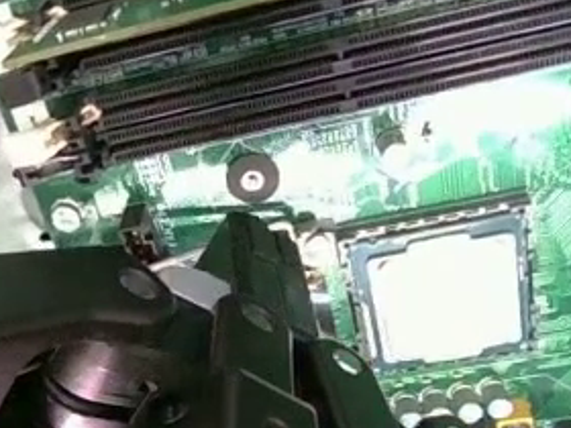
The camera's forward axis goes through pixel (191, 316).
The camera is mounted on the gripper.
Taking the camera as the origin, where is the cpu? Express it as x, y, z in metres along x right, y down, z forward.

0.059, -0.006, 0.186

